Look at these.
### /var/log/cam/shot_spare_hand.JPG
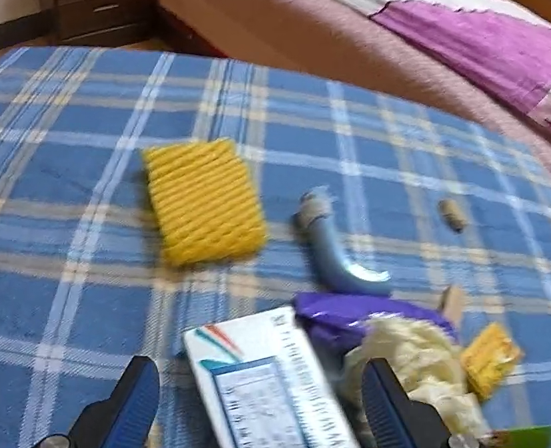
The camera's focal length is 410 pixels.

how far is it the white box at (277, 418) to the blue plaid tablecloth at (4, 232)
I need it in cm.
17
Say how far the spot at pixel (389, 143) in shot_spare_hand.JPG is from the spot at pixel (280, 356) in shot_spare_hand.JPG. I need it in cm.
22
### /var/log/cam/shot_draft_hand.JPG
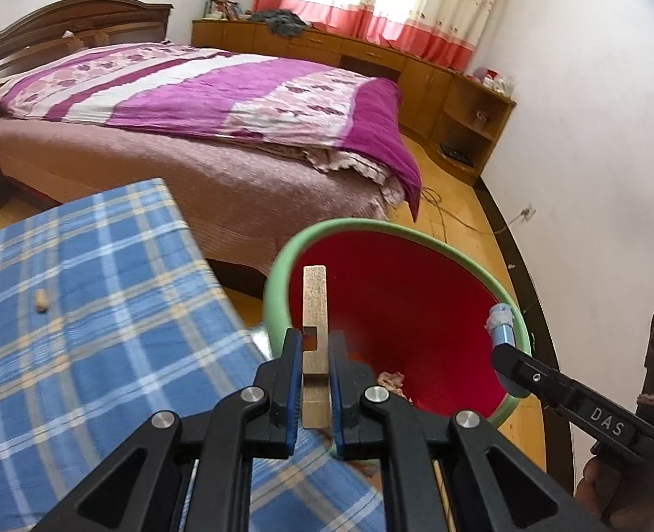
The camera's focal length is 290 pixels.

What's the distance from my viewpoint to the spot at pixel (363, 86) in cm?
116
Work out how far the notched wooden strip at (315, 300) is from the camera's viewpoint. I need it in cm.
13
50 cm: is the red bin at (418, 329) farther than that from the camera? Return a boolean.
False
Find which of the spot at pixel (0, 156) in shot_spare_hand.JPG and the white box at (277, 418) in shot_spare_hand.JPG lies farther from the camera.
spot at pixel (0, 156) in shot_spare_hand.JPG
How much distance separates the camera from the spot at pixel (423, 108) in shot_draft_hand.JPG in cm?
235
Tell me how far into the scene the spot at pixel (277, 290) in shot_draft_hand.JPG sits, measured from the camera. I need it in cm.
21
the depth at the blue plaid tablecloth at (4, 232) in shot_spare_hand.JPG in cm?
19
